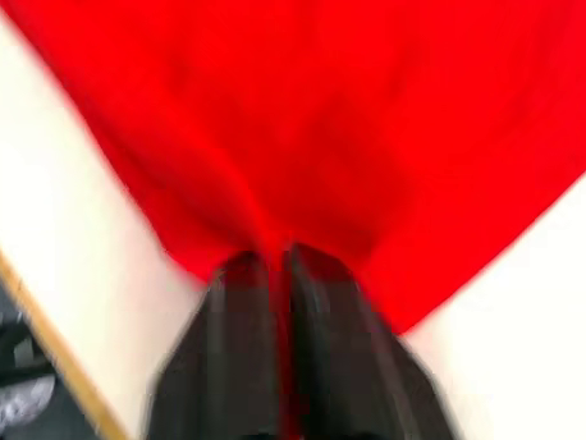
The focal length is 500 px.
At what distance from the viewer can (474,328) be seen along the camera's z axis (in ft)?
0.38

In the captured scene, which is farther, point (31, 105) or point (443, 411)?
point (31, 105)

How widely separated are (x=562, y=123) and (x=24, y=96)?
0.17m

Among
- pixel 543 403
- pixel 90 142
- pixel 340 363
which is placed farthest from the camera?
pixel 90 142

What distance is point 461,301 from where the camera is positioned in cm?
11.6

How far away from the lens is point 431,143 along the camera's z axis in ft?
0.40

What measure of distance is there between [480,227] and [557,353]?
3.1 centimetres

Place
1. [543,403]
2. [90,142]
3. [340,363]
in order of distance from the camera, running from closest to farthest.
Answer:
[340,363] < [543,403] < [90,142]

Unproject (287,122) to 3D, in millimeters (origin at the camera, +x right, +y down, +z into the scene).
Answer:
(-2, -26, 132)

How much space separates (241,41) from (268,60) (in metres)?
0.01

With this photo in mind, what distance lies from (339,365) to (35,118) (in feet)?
0.51

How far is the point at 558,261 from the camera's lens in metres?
0.12

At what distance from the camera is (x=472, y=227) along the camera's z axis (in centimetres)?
11.4

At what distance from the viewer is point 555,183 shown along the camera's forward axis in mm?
117

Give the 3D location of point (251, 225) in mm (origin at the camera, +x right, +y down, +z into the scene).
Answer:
(-9, 1, 103)

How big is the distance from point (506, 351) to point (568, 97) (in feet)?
0.20

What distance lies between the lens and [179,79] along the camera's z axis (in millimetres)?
148

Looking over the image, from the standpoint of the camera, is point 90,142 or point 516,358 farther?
point 90,142

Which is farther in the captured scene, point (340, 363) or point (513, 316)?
point (513, 316)

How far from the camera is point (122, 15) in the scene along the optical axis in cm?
16.6

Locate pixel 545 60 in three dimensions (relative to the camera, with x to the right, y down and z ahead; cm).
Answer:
(6.2, -3.9, 12.7)

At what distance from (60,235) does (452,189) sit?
11.3cm

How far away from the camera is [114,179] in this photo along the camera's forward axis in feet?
0.49
